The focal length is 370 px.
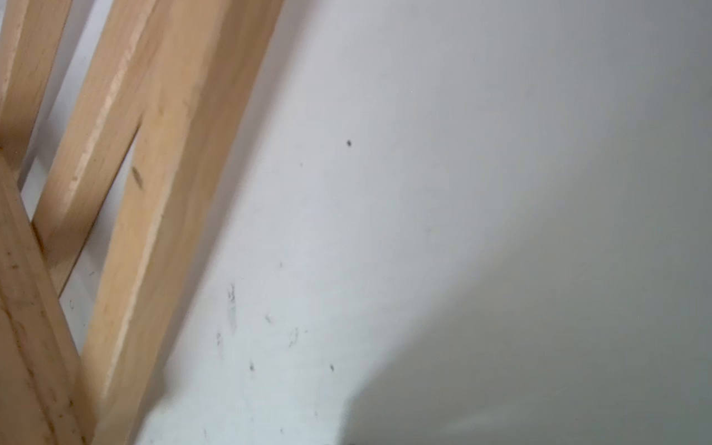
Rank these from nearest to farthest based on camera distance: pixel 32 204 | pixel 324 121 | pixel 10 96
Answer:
pixel 324 121 < pixel 10 96 < pixel 32 204

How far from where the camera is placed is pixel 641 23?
69 millimetres

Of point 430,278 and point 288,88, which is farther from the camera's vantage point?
point 288,88

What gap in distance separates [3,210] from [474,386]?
0.637 feet

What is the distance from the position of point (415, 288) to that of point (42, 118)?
0.677 ft

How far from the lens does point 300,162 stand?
0.336ft

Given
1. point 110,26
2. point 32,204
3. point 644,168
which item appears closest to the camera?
point 644,168

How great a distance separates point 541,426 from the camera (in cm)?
7.3

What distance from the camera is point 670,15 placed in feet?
0.219

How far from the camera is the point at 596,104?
2.80 inches

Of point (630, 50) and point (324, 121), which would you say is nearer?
point (630, 50)

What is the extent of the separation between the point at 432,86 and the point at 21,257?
167 mm

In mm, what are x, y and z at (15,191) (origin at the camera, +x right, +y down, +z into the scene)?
(-153, -13, 163)

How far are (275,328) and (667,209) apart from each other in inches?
3.57

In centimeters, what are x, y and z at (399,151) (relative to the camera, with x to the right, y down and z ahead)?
(1.0, -1.5, 8.9)

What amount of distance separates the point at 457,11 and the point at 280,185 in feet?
0.188

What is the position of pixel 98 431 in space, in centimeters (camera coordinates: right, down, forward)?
(-8.5, 6.4, 11.5)

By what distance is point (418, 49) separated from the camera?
0.288 feet

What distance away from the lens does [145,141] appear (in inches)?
3.68

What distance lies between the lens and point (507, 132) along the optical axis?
7.8 centimetres

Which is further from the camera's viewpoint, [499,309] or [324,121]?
[324,121]

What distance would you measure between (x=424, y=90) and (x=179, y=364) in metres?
0.115

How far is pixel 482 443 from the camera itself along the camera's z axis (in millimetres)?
78
